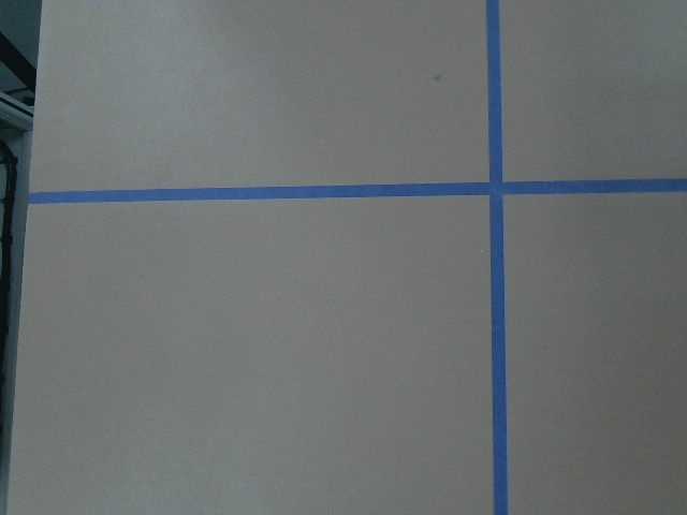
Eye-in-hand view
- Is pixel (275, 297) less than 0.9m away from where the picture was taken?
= Yes.
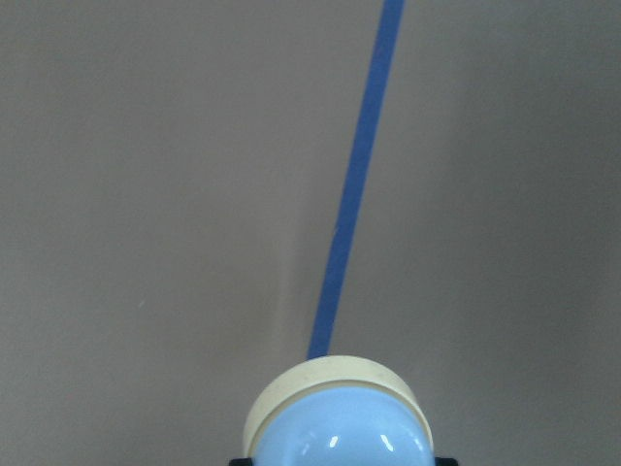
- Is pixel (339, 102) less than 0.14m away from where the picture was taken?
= No.
